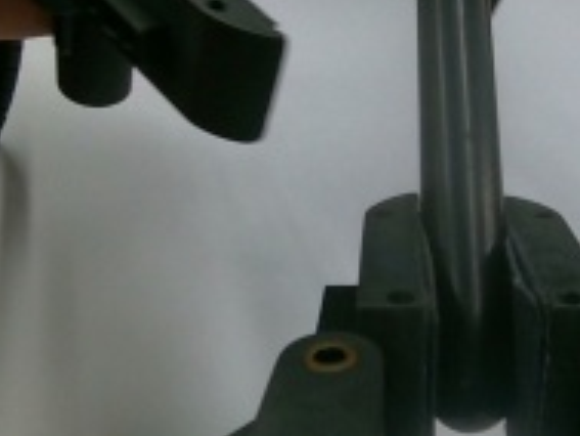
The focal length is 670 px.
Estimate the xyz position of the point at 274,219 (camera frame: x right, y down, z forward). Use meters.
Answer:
(-0.005, 0.001, 0.289)

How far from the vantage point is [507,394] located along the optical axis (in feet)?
0.248

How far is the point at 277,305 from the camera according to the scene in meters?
0.249

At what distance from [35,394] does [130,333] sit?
3.5 centimetres

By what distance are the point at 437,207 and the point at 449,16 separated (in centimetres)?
2.6

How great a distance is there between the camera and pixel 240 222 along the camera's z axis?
0.949 feet

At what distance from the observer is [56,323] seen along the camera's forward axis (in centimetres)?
25.6

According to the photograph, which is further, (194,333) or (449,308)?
(194,333)

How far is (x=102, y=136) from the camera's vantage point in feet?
1.176

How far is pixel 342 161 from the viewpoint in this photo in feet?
1.039

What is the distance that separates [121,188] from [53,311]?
0.250ft

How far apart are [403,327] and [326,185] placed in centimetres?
23.7

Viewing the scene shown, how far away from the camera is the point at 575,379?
0.214ft

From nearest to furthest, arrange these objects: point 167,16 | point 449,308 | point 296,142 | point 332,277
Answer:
point 449,308
point 167,16
point 332,277
point 296,142

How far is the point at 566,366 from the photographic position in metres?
0.065

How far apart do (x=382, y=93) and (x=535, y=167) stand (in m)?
0.103

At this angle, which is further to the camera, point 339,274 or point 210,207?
point 210,207

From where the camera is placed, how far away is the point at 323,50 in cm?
41.6

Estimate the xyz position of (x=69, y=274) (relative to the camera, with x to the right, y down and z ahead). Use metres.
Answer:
(-0.084, 0.022, 0.277)

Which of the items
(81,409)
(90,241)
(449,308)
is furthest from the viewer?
(90,241)

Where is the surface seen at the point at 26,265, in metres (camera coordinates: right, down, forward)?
(-0.103, 0.019, 0.284)

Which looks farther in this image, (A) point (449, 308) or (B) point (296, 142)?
(B) point (296, 142)

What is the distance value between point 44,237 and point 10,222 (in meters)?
0.021
